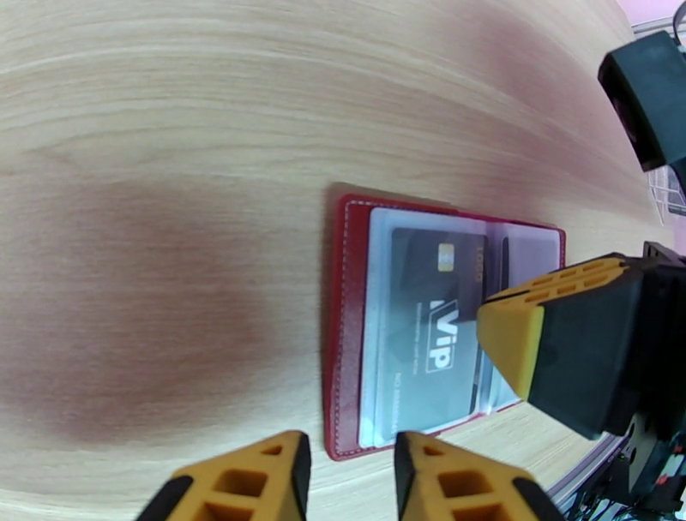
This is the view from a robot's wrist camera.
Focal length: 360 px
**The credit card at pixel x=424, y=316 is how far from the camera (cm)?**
14.0 cm

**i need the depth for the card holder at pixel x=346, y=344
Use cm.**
13.0 cm

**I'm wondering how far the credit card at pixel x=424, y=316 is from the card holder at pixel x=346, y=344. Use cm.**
3.4 cm

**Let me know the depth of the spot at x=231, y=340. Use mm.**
117 mm

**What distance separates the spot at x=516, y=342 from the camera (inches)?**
4.4 in

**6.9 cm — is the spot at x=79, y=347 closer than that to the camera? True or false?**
False

